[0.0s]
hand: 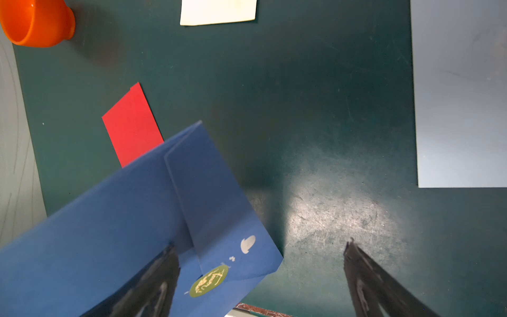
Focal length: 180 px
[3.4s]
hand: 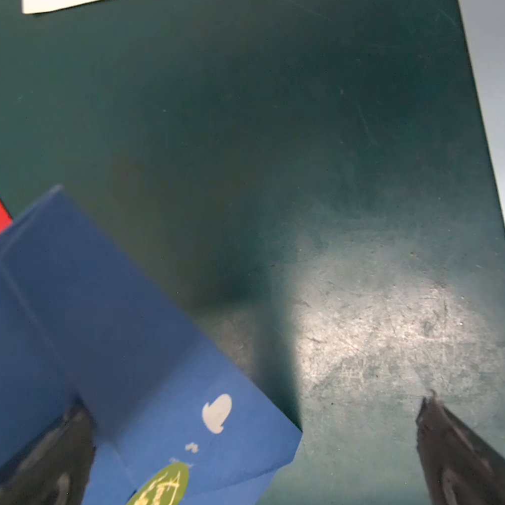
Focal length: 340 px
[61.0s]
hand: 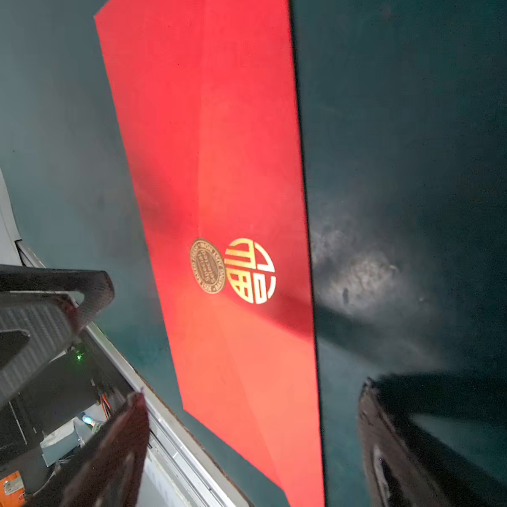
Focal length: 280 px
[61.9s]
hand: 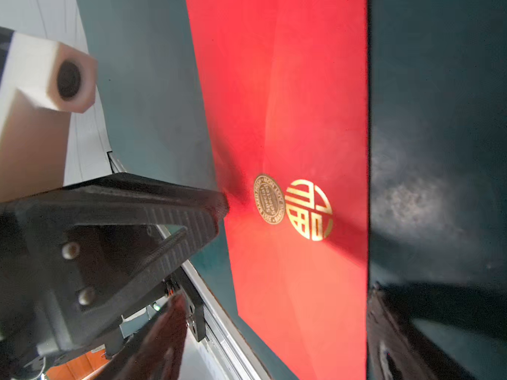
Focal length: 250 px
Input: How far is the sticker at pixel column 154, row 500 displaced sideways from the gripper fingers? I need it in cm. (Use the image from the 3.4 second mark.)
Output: Left by 3.7 cm.
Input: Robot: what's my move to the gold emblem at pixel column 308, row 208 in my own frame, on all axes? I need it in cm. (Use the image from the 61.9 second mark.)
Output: Right by 1.5 cm, up by 2.4 cm, forward by 2.9 cm.
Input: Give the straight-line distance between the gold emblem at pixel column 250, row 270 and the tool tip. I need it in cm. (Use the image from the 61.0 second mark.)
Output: Approx. 4.7 cm.
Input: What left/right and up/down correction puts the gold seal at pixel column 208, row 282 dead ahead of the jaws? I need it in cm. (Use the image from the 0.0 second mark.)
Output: Left by 3.8 cm, down by 5.2 cm.
